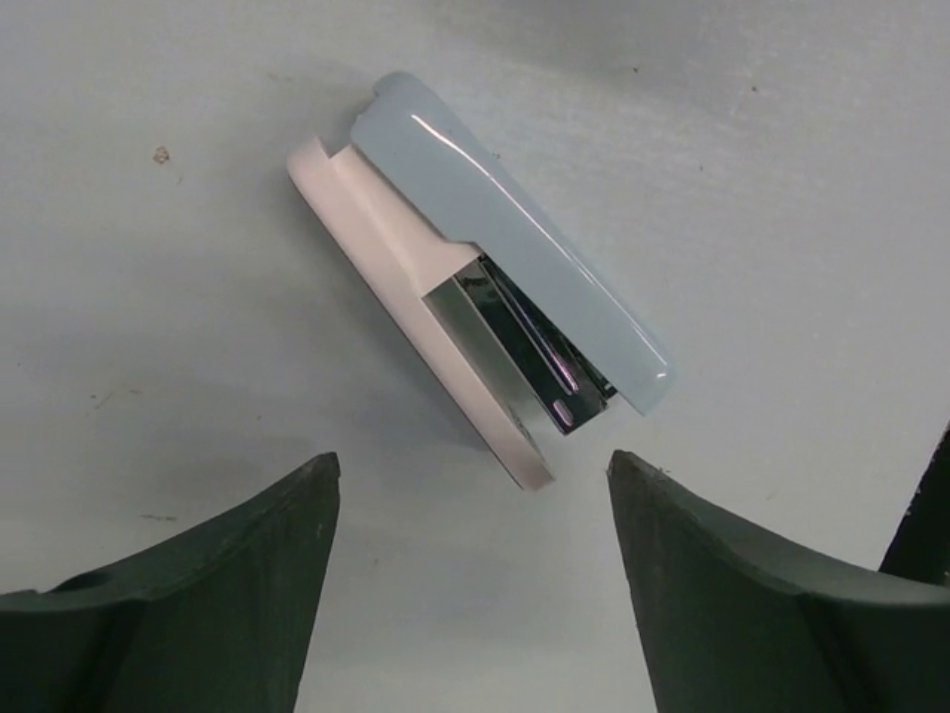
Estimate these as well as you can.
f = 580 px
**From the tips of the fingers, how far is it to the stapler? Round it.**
3cm

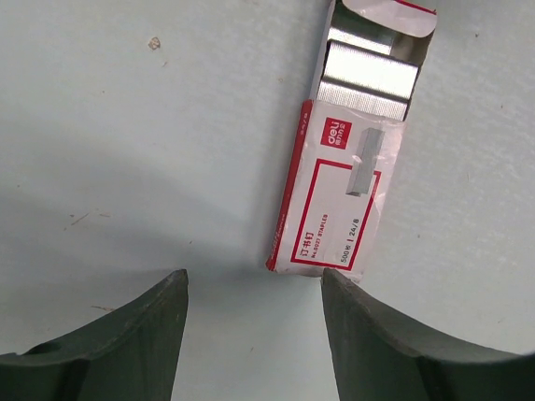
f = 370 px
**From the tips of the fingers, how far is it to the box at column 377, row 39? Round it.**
10cm

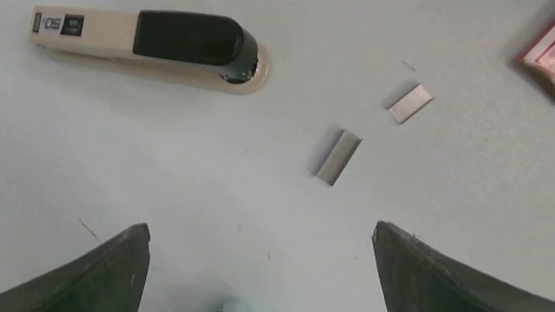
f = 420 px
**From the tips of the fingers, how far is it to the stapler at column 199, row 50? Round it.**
10cm

